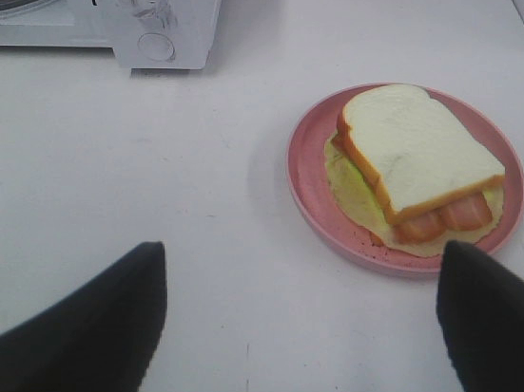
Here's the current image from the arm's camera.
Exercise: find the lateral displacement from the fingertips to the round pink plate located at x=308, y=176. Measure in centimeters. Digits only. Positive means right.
+1.0
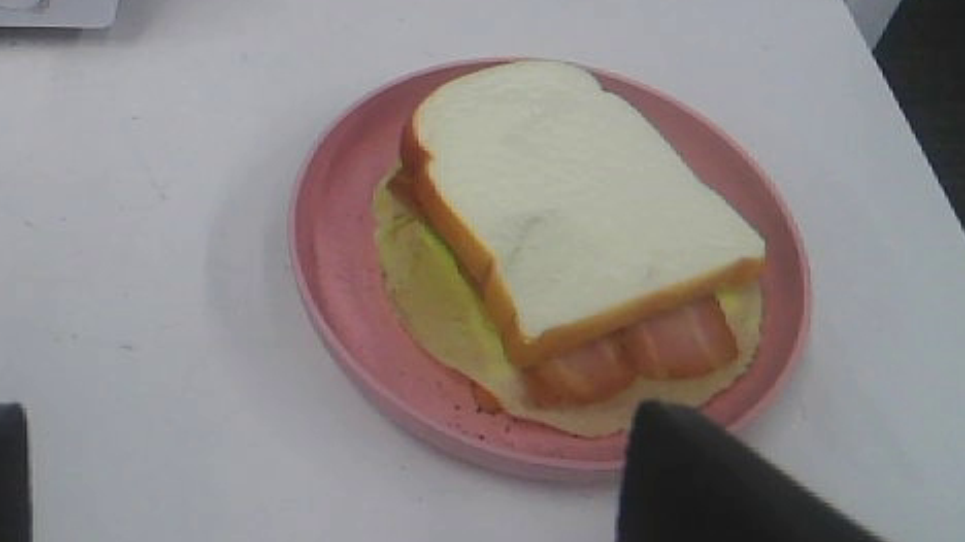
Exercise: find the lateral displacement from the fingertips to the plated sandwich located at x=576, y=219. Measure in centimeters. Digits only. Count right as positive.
+10.0
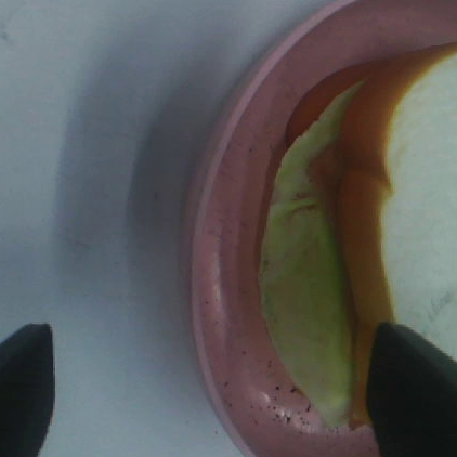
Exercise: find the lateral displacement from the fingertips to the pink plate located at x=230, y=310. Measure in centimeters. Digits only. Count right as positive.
+0.7
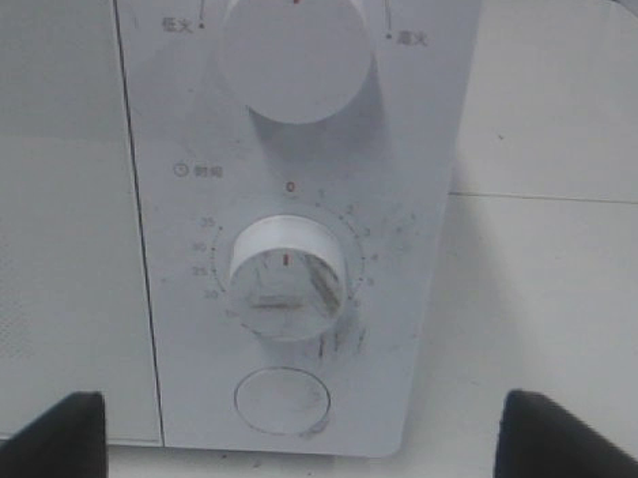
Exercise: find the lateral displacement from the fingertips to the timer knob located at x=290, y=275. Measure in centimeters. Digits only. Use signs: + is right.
-0.3
